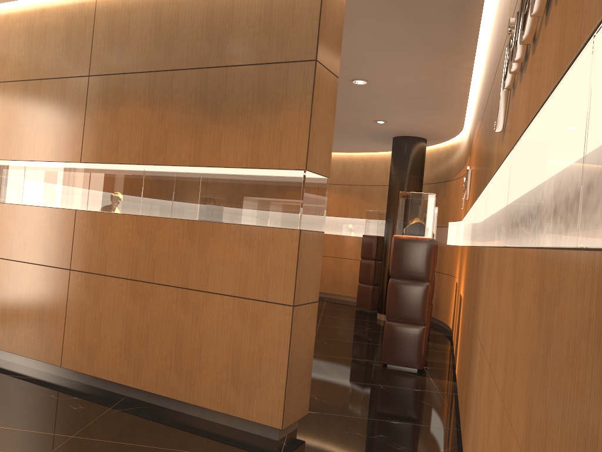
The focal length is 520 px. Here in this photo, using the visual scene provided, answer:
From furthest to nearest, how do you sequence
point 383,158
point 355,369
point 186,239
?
point 383,158, point 355,369, point 186,239

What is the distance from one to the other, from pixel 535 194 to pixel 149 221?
3201 mm

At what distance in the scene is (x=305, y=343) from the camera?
12.2 feet

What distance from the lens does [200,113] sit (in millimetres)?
3928

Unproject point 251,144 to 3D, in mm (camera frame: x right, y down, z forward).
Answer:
(-349, -579, 3710)

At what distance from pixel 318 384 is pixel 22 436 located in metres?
2.57

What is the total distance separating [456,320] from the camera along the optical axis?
6727 mm

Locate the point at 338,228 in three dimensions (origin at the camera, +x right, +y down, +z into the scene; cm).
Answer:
(86, 6, 1188)

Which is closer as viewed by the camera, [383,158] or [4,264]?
[4,264]

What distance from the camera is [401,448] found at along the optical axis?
3.62m

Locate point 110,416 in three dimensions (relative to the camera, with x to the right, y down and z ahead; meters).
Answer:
(-1.36, 1.36, 3.72)

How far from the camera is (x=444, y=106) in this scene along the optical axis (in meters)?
7.10

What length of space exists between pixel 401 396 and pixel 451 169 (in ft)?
18.1

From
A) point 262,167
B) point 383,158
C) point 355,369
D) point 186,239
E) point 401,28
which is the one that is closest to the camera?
point 262,167

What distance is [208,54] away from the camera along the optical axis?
3.92 meters

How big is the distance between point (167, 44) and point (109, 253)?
68.5 inches

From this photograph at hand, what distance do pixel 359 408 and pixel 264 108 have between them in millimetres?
2583

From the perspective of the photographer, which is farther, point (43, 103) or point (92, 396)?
point (43, 103)

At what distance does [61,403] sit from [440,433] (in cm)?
286

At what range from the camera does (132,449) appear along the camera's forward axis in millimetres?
3219

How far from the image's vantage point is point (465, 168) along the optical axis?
27.4 ft

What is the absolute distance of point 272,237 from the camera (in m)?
3.60
